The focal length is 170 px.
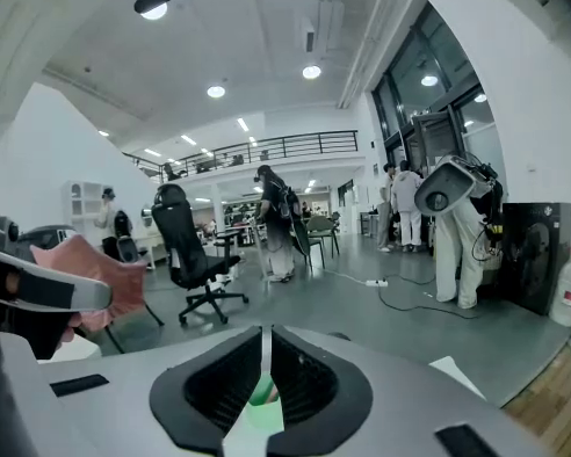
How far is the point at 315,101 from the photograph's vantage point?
542.3 cm

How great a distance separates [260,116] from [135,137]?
521.2 cm

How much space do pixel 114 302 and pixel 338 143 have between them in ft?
21.892

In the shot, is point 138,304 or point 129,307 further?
point 138,304

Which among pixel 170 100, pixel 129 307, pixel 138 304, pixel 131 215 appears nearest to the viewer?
pixel 129 307

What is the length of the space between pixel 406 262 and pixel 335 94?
5.697m

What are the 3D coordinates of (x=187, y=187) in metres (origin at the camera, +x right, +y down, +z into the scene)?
(-3.606, -1.599, 5.851)

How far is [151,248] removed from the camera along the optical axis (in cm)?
318.4

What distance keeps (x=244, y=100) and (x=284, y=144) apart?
2059 mm

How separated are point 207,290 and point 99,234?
259.8cm

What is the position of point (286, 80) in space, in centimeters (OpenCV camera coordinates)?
(14.1, -462.4, 465.1)

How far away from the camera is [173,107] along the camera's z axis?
15.786ft

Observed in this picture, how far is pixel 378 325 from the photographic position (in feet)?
3.605

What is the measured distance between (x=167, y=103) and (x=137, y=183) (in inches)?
143.96

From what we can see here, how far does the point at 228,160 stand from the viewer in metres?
6.066

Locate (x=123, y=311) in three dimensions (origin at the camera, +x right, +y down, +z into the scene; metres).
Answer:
(-1.068, 0.545, 0.798)

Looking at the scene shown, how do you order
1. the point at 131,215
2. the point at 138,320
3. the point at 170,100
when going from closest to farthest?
the point at 138,320, the point at 131,215, the point at 170,100

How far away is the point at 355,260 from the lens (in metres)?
2.749

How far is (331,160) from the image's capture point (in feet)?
18.436

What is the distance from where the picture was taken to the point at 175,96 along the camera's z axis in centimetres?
445.1

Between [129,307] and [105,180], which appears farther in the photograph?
[105,180]

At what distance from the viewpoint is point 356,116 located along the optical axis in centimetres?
534.7

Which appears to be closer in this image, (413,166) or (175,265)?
(175,265)
